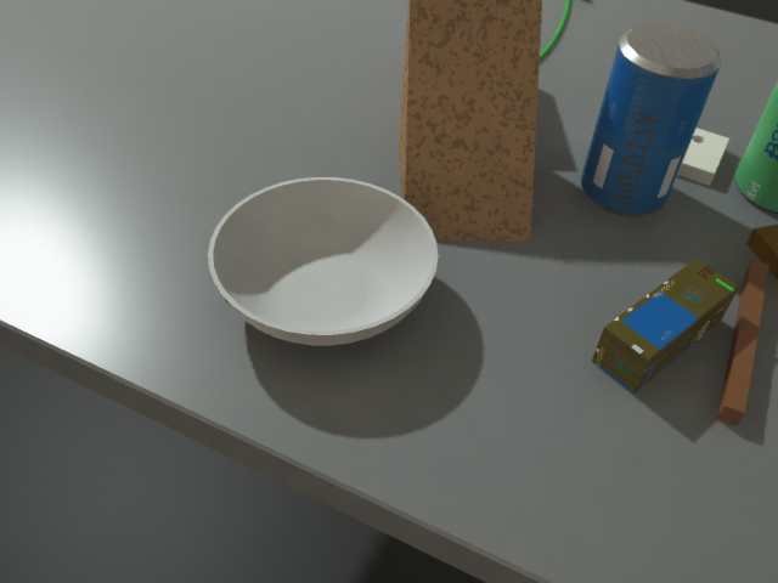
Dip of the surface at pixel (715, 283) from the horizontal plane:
0 degrees
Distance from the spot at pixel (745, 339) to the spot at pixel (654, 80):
17 cm
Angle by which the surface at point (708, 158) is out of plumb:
90 degrees
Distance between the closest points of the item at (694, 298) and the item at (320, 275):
10 cm
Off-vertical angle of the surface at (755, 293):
90 degrees
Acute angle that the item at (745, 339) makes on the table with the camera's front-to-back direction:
21 degrees
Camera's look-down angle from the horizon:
46 degrees
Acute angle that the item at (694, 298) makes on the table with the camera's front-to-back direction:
46 degrees
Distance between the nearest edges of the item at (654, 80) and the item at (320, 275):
15 cm
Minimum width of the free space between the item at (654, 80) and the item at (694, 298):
8 cm
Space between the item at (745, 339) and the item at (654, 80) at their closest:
8 cm
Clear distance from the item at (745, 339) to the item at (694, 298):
1 cm
